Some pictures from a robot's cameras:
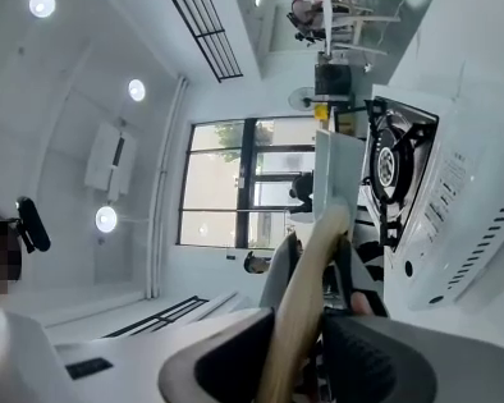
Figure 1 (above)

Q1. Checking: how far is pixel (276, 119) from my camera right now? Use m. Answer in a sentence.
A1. The depth is 4.65m.

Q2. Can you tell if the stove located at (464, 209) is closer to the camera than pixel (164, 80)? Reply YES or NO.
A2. YES

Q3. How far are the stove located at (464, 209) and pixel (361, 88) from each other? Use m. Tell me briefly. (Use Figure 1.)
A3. Estimated: 3.74m.

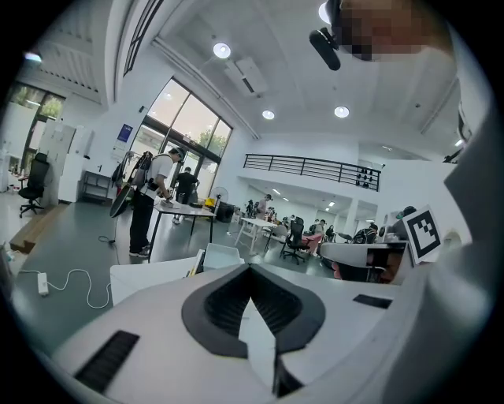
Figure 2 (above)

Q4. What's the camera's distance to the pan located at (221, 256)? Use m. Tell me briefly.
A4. About 0.57m from the camera.

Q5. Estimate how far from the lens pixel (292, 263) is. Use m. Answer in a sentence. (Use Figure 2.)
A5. I'd estimate 2.69m.

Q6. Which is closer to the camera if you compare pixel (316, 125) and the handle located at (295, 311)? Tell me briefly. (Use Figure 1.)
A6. Looks like the handle located at (295, 311).

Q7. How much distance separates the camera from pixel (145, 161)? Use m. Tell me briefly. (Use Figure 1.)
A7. 4.61m from the camera.

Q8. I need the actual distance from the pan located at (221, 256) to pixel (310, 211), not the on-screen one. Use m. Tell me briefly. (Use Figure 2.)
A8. Somewhere around 5.01m.

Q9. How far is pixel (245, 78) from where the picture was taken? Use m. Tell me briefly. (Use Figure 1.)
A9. Roughly 4.79m from the viewpoint.

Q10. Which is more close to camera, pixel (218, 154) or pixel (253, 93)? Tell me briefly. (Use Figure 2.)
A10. Pixel (253, 93), it seems.

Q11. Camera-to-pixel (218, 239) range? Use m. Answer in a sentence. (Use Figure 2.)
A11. Pixel (218, 239) sits about 2.88m away.

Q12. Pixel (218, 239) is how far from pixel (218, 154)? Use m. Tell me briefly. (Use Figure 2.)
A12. Around 3.61m, point to point.

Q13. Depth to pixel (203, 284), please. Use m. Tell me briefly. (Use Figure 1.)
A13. Close to 4.37m.

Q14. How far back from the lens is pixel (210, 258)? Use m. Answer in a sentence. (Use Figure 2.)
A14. That's 0.53m.

